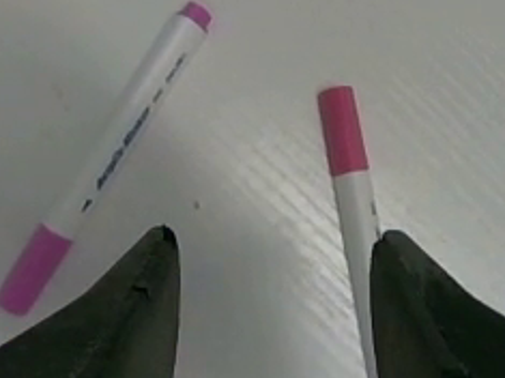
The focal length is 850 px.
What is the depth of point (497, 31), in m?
0.306
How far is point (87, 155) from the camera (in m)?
0.292
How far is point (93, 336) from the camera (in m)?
0.096
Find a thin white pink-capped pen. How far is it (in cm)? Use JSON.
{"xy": [349, 164], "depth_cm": 29.0}
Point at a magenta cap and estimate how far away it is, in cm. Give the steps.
Location: (39, 260)
Edges: (8, 309), (55, 235)
Size in the image = √((55 − 8)² + (309 − 235)²) = 88 px
Real size ≈ 2.9 cm
Distance = focal length × real size ÷ size in the image = 850 × 2.9 ÷ 88 = 28.0 cm
